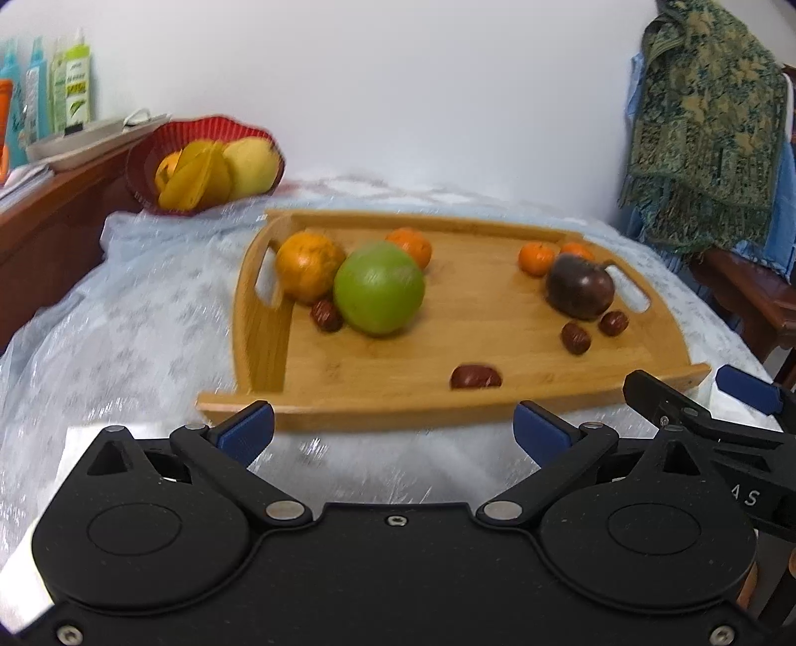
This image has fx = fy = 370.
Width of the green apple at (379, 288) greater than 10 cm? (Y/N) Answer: N
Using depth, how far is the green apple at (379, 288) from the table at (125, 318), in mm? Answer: Roughly 222 mm
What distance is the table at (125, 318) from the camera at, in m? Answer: Roughly 0.252 m
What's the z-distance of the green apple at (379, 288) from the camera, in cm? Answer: Roughly 22.1 cm
